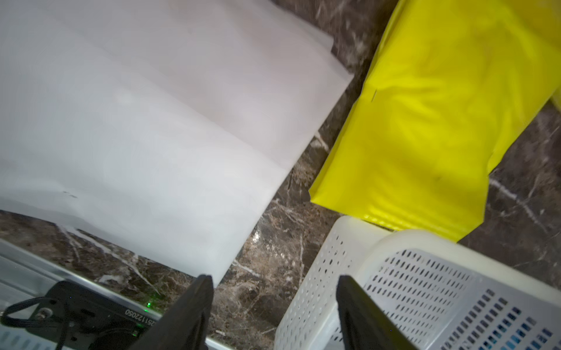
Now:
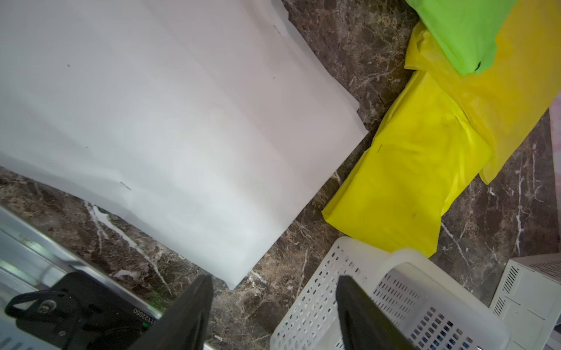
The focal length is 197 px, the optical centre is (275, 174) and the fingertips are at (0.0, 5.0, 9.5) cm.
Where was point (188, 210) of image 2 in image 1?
[139, 211]
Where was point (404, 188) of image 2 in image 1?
[417, 143]
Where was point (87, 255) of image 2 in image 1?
[68, 264]
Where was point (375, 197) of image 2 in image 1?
[375, 161]
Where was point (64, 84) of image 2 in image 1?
out of view
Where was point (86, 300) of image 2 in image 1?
[77, 306]
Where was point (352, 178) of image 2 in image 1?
[339, 142]
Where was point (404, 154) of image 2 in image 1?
[411, 96]
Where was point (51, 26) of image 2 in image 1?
out of view
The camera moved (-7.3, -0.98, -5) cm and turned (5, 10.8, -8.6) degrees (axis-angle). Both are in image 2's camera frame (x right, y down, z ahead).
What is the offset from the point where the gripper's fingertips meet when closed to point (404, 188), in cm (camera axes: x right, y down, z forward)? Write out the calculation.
Match in image 1: (417, 143)
Lens distortion: small
With the camera's turn undone = (417, 143) rotated by (-5, -10.8, 8.6) degrees = (368, 179)
Disparity in x = 368 - 404 = -36 px
Pixels from centre = 368 - 275 = 93 px
Depth = (focal length * move right - pixels from centre * move ahead) / disparity = (197 * (-7.3) - 93 * (-5)) / (-36) = (-1438.1 - (-465)) / (-36) = -973.1 / (-36) = 27.0 cm
Right of the camera ~ 17.8 cm
Down from the camera ~ 1.9 cm
From the fingertips = (right, down, depth) - fingertips = (17.8, 1.9, 27.0) - (0.0, 5.0, 9.5) = (17.8, -3.1, 17.5) cm
Is that point where the fingertips would close? no
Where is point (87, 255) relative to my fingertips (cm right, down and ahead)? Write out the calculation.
Match in image 1: (68, 264)
Lens distortion: small
With the camera's turn undone = (68, 264) rotated by (-5, -10.8, 8.6) degrees = (-63, 269)
Disparity in x = -63 - 87 = -150 px
Pixels from centre = -63 - 275 = -338 px
Depth = (focal length * move right - pixels from centre * move ahead) / disparity = (197 * (-7.3) - (-338) * (-5)) / (-150) = (-1438.1 - 1690) / (-150) = -3128.1 / (-150) = 20.9 cm
Right of the camera ~ -20.0 cm
Down from the camera ~ 8.2 cm
From the fingertips = (right, down, depth) - fingertips = (-20.0, 8.2, 20.9) - (0.0, 5.0, 9.5) = (-20.0, 3.2, 11.4) cm
Is that point where the fingertips would close? no
